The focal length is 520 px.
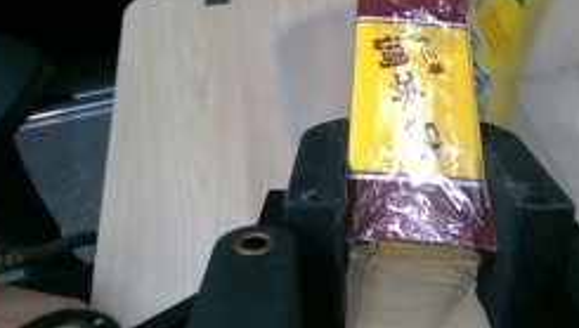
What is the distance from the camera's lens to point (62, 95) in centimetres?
127.3

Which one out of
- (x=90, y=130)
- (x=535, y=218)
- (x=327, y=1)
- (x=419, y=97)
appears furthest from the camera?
(x=90, y=130)

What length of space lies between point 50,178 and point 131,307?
1021mm

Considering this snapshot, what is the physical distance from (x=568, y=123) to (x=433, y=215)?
0.948ft

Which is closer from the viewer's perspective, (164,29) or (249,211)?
(249,211)

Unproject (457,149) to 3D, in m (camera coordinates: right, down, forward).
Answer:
(0.028, -0.002, 0.084)

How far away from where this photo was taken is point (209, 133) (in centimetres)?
37.1

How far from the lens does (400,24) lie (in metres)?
0.102

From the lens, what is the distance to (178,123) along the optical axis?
0.381m

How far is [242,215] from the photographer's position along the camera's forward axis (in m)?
0.330

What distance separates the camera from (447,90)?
3.53 inches

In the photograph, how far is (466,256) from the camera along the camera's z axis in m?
0.078

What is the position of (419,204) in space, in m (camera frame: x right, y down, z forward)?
(0.020, 0.006, 0.080)

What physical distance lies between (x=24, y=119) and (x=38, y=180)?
0.949 m

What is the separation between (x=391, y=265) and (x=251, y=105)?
305 mm

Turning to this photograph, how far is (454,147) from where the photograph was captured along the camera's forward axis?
8.4 cm

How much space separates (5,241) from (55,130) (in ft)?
2.686

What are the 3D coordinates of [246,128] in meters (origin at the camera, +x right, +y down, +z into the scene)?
(-0.029, -0.025, 0.367)

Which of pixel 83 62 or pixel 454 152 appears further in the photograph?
pixel 83 62

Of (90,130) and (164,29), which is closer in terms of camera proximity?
(164,29)

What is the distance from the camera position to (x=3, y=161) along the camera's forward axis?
1.510ft

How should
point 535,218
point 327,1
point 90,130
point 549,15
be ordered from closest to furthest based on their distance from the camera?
point 535,218, point 549,15, point 327,1, point 90,130

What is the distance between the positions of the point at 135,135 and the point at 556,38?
0.300 m
